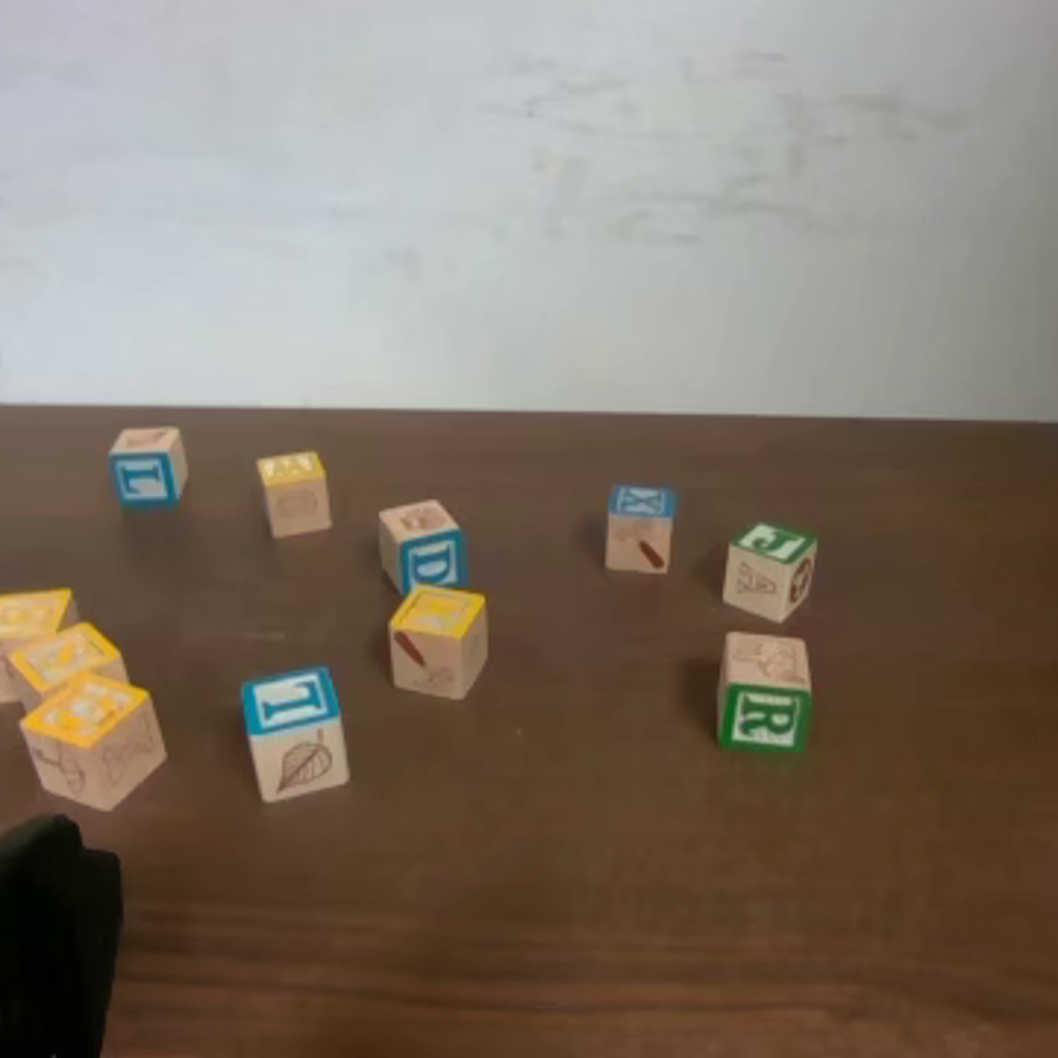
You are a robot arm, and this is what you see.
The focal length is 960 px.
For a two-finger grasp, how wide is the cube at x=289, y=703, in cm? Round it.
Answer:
3
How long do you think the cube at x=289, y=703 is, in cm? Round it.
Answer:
4
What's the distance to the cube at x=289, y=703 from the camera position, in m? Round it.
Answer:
0.32
